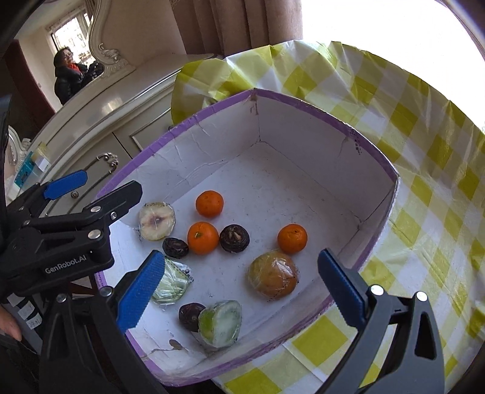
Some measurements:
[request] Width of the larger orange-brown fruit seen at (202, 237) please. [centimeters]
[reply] 4.3
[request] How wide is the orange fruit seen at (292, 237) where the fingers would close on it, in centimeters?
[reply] 3.9
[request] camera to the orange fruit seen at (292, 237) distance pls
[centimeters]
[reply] 22.0
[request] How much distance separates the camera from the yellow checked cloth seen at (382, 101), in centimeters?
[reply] 28.2
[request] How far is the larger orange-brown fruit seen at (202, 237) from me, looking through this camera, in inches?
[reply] 9.4
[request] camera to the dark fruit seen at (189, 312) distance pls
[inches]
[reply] 7.8
